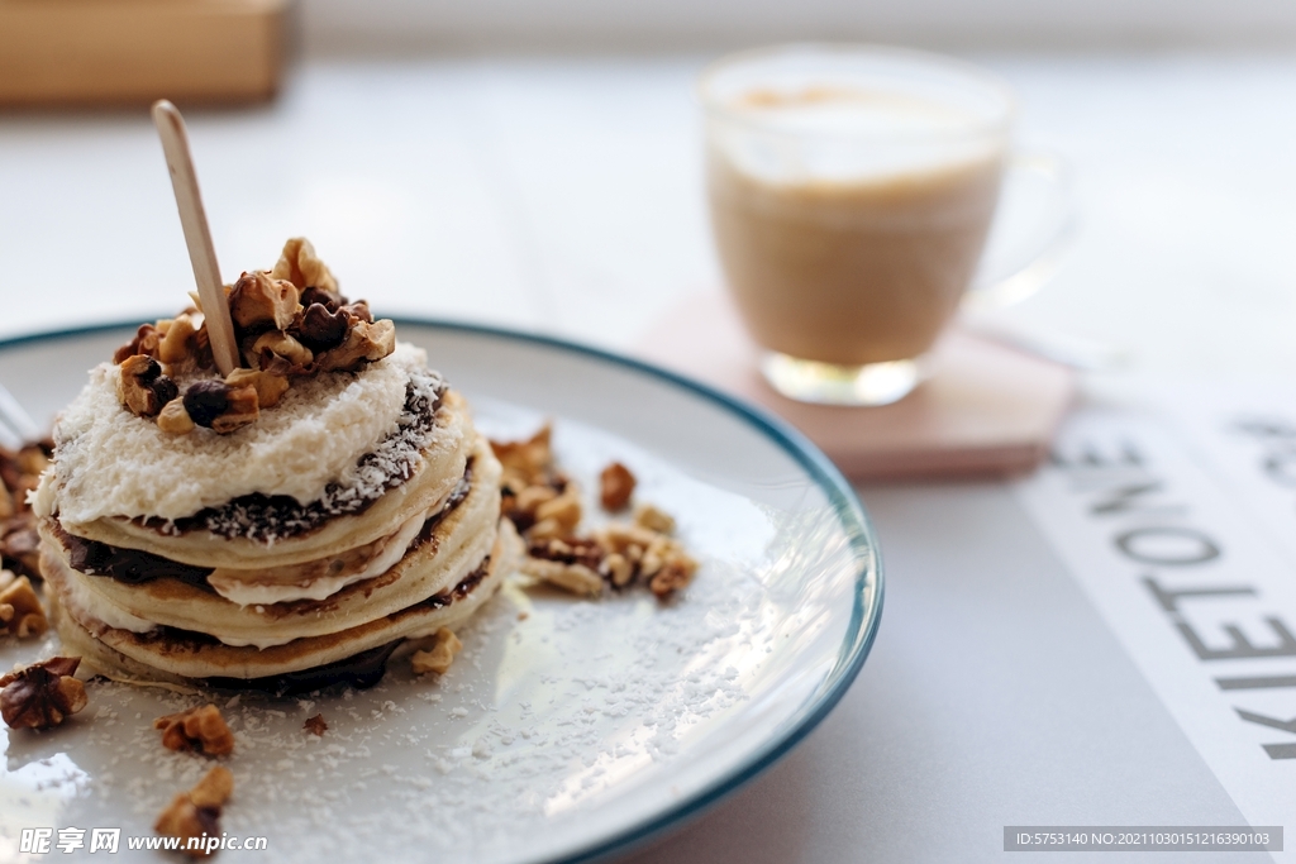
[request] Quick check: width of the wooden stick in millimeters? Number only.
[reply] 5
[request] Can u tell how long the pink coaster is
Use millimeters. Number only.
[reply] 116
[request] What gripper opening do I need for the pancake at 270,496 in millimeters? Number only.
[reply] 91
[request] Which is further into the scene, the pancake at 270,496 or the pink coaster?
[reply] pink coaster
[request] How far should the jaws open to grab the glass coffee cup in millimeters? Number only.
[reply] 77
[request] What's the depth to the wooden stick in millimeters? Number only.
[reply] 351
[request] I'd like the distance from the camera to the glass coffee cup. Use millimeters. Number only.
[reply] 480
